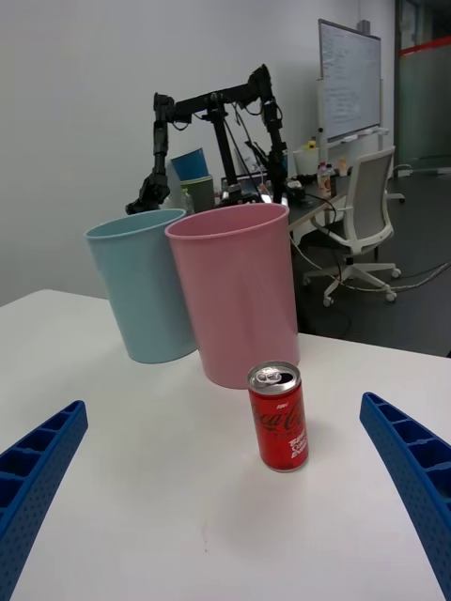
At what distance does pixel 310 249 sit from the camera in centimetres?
334.0

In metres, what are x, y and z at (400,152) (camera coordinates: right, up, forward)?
(3.067, 2.595, 6.270)

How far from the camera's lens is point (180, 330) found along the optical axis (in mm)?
600

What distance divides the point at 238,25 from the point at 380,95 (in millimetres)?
2456

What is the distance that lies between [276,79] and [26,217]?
2424 mm

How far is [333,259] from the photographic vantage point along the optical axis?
308.5 cm

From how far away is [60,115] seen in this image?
1.628 meters

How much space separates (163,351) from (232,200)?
0.621 meters

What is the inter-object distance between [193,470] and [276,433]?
111mm

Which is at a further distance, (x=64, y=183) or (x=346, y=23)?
(x=346, y=23)

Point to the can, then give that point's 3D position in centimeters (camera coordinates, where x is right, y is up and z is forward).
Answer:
(278, 418), at (5.3, -10.7, 34.4)

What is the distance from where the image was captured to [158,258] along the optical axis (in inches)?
21.33

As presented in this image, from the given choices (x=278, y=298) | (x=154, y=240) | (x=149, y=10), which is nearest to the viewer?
(x=278, y=298)

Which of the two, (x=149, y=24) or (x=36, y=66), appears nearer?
(x=36, y=66)

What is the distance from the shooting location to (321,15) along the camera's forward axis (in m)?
3.548

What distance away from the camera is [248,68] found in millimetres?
2680

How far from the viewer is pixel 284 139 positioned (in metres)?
3.176

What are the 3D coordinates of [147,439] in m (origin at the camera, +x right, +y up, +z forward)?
(-0.093, -0.167, 0.454)

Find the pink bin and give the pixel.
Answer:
[236, 292]
